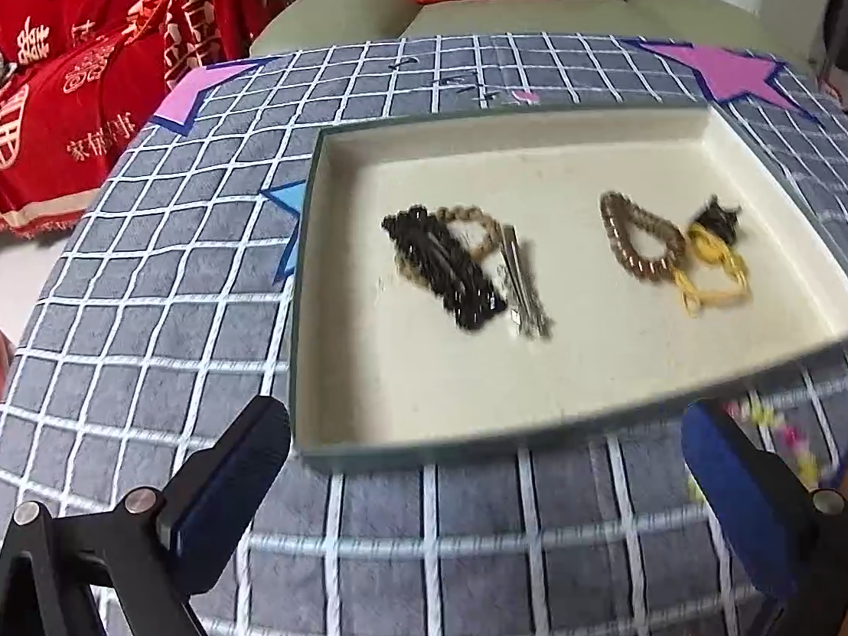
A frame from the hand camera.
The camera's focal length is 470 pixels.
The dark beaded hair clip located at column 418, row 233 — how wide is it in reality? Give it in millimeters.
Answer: 27 mm.
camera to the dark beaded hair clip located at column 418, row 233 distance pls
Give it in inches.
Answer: 9.9 in.
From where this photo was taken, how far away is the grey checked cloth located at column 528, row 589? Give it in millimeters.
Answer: 149 mm.
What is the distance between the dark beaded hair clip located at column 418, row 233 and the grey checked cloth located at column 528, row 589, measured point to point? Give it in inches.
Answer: 7.1 in.
